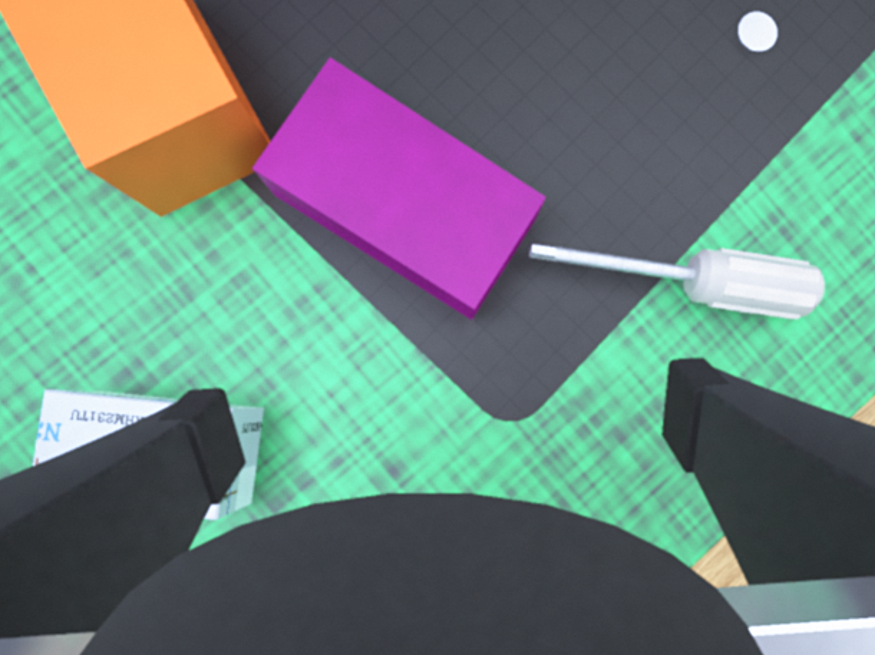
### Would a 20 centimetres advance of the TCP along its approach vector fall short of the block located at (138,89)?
No

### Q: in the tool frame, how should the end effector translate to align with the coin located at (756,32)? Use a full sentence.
For a straight-on approach to the coin located at (756,32), shift the end effector 13.6 centimetres to the right and 9.3 centimetres up.

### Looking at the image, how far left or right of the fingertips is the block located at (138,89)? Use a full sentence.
Laterally, the block located at (138,89) lies away from the gripper tips by 10.3 centimetres to the left.

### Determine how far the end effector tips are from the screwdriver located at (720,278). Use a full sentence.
The gap from the gripper tips to the screwdriver located at (720,278) is around 14.8 centimetres.

